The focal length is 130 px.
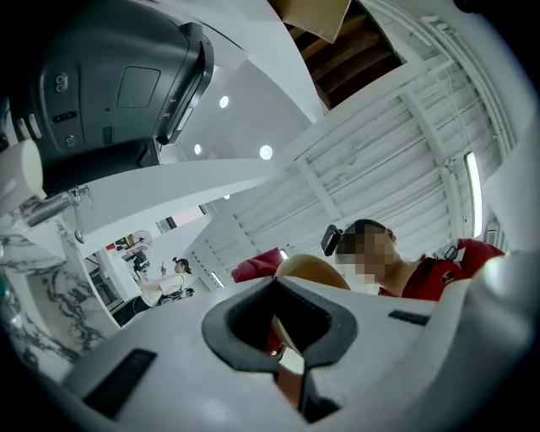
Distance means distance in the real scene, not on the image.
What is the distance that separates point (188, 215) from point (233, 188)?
4629 mm

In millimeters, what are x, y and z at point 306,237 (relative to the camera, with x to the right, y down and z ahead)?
(630, 417, 2217)

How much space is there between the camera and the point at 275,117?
2.026 metres

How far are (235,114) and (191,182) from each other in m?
2.562

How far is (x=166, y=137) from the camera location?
1.529ft

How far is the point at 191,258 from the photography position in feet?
13.629

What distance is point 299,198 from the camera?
79.93 inches

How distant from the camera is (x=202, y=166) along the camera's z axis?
0.773m

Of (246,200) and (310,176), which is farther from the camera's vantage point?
(246,200)

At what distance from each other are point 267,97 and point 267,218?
2392mm

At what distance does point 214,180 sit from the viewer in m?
0.805

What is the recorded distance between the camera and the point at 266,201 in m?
2.340

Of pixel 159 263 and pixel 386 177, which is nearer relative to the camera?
pixel 386 177

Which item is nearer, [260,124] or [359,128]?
[359,128]

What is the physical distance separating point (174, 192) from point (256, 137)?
225.6cm

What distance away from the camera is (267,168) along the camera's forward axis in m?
1.466

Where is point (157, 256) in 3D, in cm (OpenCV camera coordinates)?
(-381.6, 139.8, 329.2)

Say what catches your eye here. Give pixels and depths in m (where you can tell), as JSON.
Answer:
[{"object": "bowl", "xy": [314, 269], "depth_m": 0.141}, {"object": "cloth", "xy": [257, 266]}]
